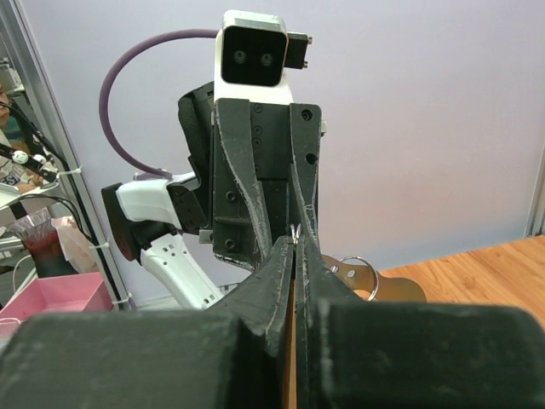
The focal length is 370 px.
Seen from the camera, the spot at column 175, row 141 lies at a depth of 689 mm.
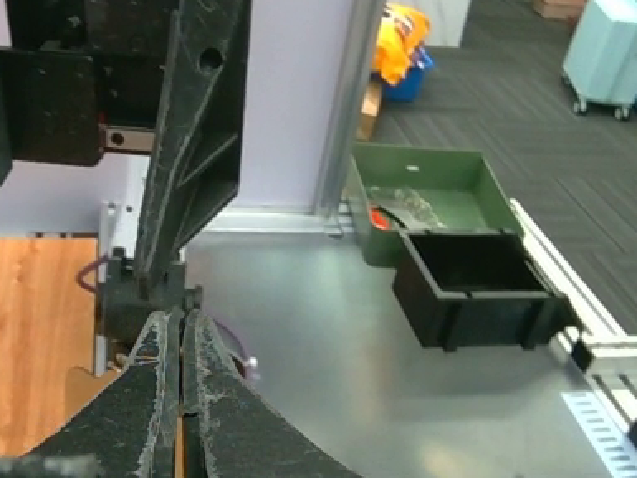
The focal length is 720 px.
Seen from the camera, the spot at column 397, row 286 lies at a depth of 848 mm.
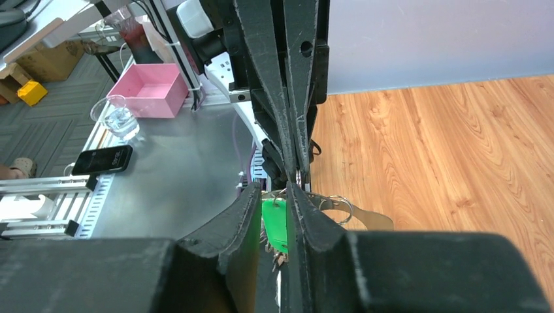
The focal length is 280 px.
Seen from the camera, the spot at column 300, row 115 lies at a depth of 170 mm.
